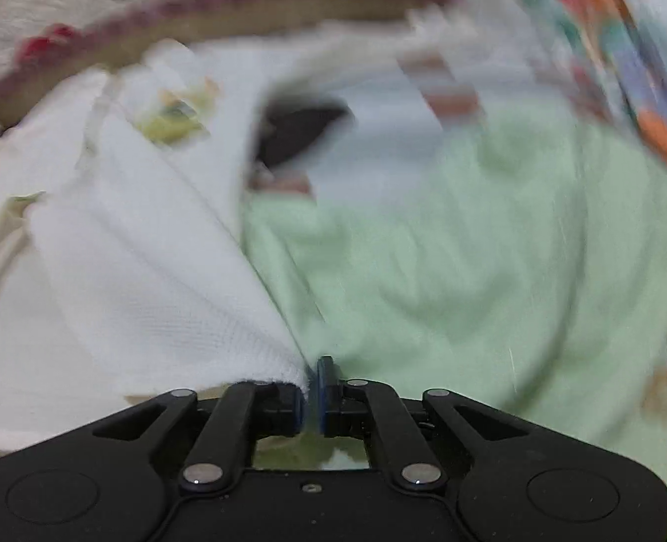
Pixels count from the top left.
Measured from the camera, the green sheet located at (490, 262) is 162 mm away.
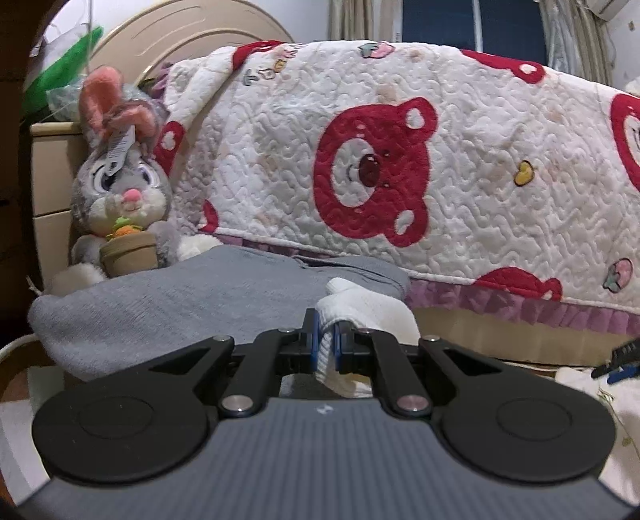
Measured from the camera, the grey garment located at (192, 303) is 221 mm away.
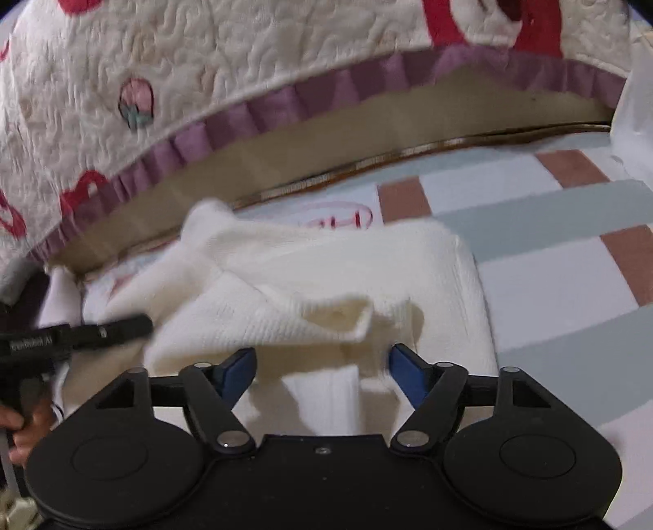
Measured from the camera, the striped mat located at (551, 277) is 168 mm away.
